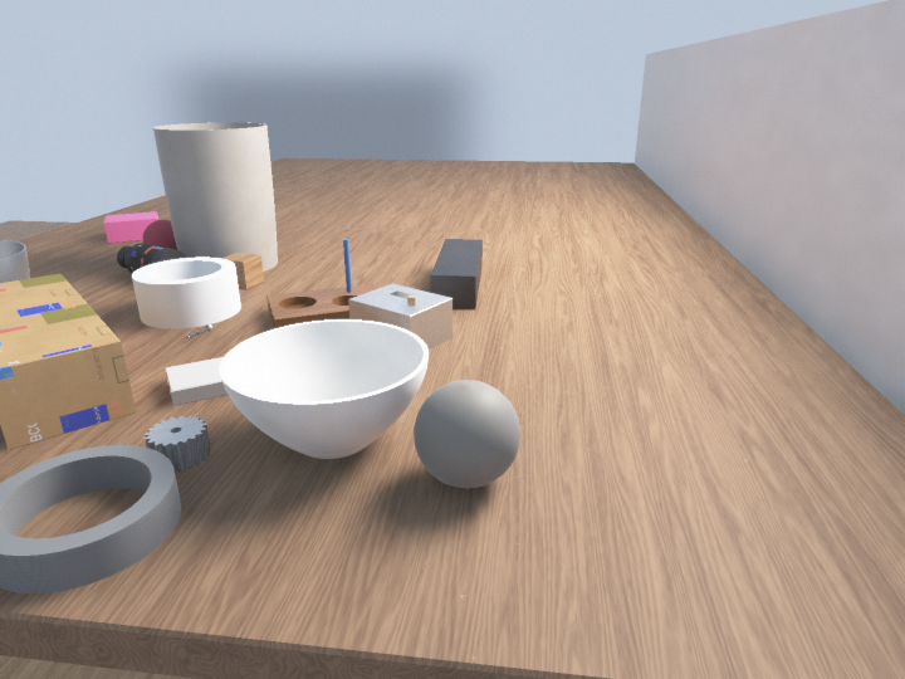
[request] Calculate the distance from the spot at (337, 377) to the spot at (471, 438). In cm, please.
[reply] 16.3 cm
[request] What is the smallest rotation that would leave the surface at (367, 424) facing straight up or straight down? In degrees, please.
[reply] 61 deg
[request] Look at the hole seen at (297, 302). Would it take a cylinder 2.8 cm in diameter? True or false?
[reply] true
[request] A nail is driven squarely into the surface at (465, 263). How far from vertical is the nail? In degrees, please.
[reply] 0 deg
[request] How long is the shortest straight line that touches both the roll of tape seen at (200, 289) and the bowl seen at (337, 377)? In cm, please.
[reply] 21.6 cm
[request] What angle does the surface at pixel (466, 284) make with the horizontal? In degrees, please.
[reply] 90 deg
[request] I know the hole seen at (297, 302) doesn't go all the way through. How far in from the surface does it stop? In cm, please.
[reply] 1.0 cm
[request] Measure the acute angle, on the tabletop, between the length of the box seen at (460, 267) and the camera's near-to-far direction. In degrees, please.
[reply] 5 deg
